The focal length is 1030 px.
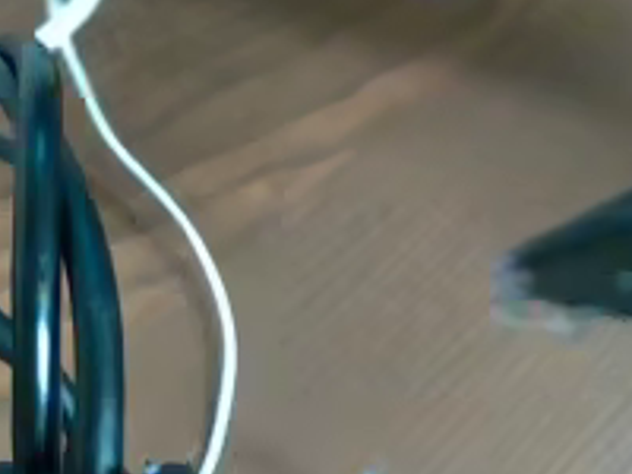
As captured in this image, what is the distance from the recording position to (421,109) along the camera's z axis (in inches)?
17.83

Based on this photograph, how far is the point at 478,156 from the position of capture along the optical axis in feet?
1.493

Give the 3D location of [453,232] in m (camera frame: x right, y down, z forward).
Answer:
(0.051, -0.003, 0.426)

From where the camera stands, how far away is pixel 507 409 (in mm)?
396

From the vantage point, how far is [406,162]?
1.419ft

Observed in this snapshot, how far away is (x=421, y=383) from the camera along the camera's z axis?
38.3 centimetres

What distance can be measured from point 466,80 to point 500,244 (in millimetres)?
83

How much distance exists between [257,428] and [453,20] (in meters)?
0.235

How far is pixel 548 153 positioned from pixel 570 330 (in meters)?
0.086

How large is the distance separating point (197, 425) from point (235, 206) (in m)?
0.086

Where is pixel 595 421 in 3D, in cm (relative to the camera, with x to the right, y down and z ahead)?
(9.9, 6.7, 41.3)

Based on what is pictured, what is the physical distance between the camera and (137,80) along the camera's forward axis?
0.387 m

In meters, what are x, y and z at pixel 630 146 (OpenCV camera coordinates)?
(0.138, -0.043, 0.506)

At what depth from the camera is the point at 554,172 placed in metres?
0.473

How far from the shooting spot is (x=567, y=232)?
174 mm

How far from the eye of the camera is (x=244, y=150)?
396mm
